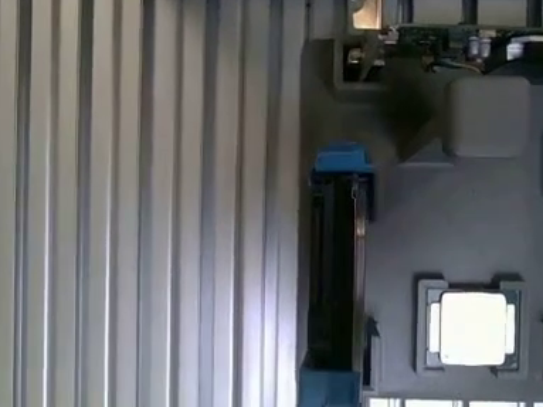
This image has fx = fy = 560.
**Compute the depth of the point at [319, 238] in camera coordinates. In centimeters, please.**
19.1 cm

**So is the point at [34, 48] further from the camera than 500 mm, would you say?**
No

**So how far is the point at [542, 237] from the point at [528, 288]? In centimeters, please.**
3.2 cm

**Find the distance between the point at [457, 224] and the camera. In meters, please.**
0.331 m

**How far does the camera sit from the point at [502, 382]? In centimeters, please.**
32.7 cm

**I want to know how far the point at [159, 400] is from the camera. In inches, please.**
14.0 in

